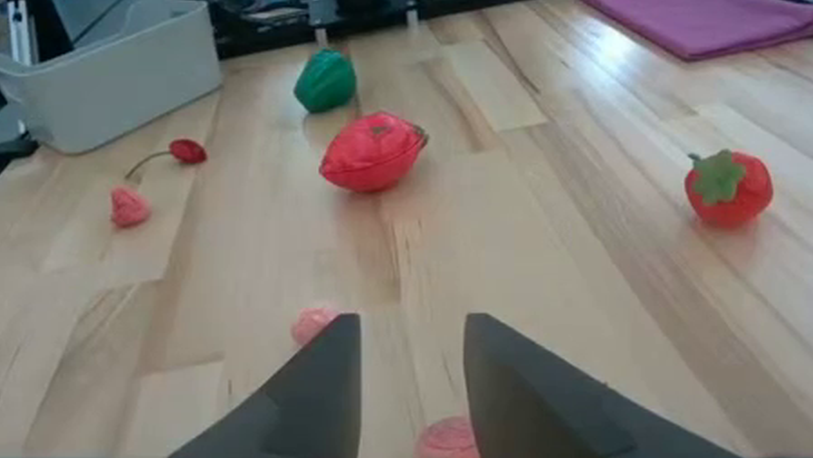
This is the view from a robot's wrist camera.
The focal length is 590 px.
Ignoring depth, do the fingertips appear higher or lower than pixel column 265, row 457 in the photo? higher
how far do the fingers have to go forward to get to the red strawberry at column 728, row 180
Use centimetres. around 18.4 centimetres
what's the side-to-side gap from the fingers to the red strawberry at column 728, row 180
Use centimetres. right: 16.9 centimetres
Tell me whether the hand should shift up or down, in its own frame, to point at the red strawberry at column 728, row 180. down
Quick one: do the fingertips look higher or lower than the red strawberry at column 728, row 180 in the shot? lower
